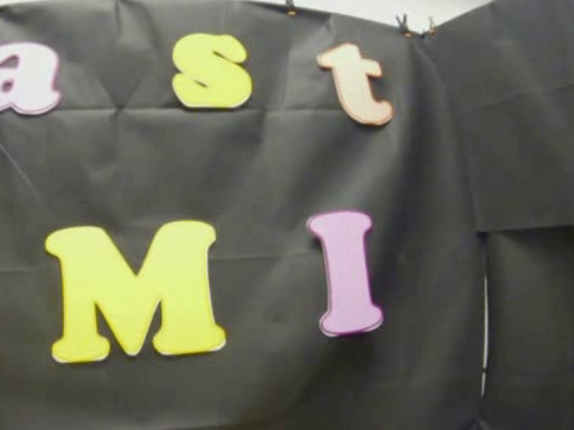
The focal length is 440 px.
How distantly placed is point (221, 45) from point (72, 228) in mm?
641

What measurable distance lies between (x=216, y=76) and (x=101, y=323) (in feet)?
2.289

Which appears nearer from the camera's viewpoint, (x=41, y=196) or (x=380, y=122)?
(x=41, y=196)

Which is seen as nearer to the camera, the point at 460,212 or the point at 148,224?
the point at 148,224

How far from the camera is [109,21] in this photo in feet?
3.096

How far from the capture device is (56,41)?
2.920 feet

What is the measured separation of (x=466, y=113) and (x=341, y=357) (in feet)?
2.737

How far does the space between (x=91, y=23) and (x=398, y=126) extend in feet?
2.702

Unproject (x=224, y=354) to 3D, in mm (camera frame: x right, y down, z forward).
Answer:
(-120, 325, 844)

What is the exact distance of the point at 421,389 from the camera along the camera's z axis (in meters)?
1.000

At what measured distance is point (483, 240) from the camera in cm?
113.5

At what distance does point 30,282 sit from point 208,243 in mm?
376

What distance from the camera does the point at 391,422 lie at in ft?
3.146

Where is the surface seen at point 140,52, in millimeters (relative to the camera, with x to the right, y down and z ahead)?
(-312, -467, 951)

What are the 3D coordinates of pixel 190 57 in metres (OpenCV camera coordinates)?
(-0.199, -0.446, 0.985)

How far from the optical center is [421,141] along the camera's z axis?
1.139 meters

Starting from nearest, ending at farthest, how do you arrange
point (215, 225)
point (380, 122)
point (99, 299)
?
1. point (99, 299)
2. point (215, 225)
3. point (380, 122)

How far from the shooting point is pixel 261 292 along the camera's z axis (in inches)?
36.02

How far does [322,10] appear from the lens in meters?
1.162

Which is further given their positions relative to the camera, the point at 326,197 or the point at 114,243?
the point at 326,197

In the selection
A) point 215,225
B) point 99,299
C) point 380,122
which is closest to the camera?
point 99,299

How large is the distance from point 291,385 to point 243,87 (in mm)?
784

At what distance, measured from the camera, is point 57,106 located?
0.846m
